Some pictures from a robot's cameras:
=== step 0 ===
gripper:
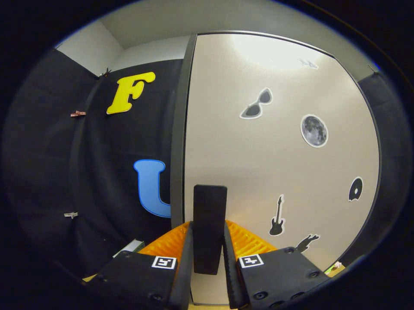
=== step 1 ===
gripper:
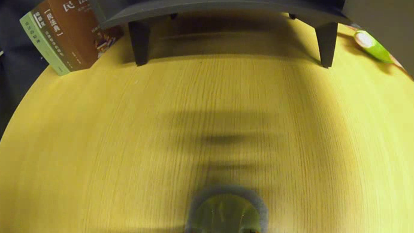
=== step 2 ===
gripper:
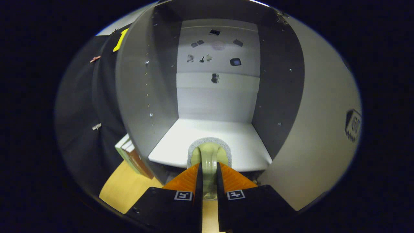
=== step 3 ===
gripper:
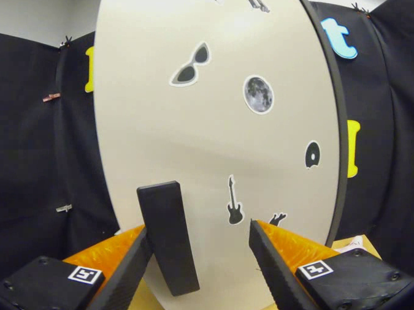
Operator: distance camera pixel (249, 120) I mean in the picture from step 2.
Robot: The photo places pixel (249, 120) at a depth of 49.0 cm.
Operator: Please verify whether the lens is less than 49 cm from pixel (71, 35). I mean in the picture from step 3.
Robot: no
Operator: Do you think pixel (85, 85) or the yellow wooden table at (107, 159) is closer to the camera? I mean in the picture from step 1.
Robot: In the depth comparison of pixel (85, 85) and the yellow wooden table at (107, 159), the closer one is the yellow wooden table at (107, 159).
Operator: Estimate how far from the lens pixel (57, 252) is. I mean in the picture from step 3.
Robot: Relative to the camera, pixel (57, 252) sits at a depth of 67.5 cm.
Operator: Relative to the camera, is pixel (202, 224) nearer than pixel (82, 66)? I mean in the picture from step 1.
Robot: yes
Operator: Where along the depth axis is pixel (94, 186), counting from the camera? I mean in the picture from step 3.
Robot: The range from the camera to pixel (94, 186) is 86.7 cm.
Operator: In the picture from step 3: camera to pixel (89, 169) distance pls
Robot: The distance between the camera and pixel (89, 169) comes out to 85.7 cm.
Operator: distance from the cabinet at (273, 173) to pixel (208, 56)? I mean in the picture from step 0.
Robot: The real-world distance between the cabinet at (273, 173) and pixel (208, 56) is approximately 21.8 cm.
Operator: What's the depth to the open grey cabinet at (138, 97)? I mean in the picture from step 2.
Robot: The range from the camera to the open grey cabinet at (138, 97) is 21.4 cm.
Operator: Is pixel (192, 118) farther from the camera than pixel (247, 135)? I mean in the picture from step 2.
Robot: yes
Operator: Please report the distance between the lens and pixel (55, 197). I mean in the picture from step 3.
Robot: In camera coordinates, pixel (55, 197) has a depth of 78.9 cm.
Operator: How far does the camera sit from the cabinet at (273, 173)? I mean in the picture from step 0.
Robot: The cabinet at (273, 173) is at a depth of 14.3 cm.
